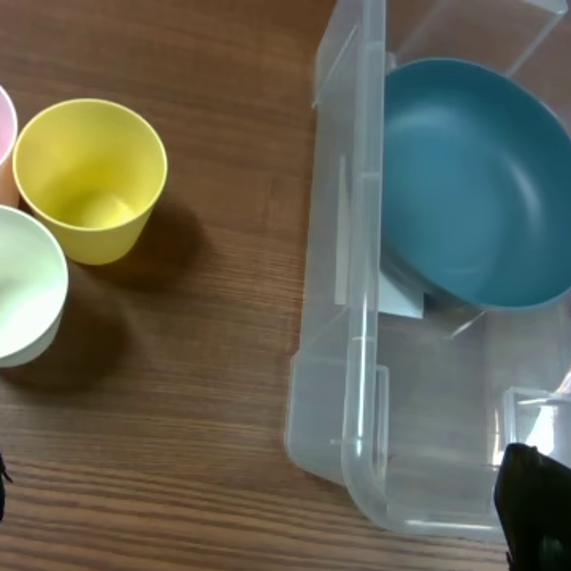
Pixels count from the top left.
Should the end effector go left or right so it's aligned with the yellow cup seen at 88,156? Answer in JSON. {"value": "left"}
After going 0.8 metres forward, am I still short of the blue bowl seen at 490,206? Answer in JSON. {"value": false}
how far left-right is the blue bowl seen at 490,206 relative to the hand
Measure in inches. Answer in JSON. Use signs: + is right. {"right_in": 7.5}
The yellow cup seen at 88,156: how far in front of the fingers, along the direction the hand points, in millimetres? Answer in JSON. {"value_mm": 244}
